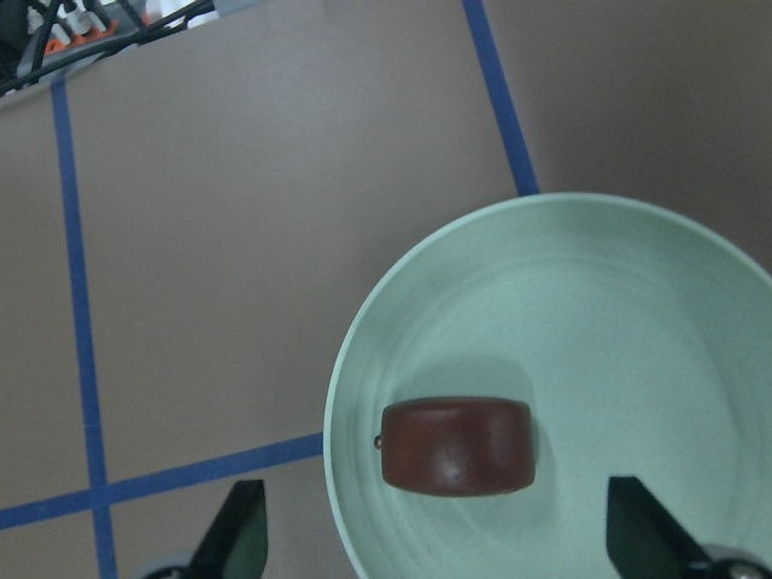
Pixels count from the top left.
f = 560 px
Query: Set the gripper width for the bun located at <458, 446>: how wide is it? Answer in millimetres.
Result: 37
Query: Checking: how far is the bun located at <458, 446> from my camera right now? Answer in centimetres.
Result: 21.2
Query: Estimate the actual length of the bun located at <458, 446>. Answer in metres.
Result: 0.063
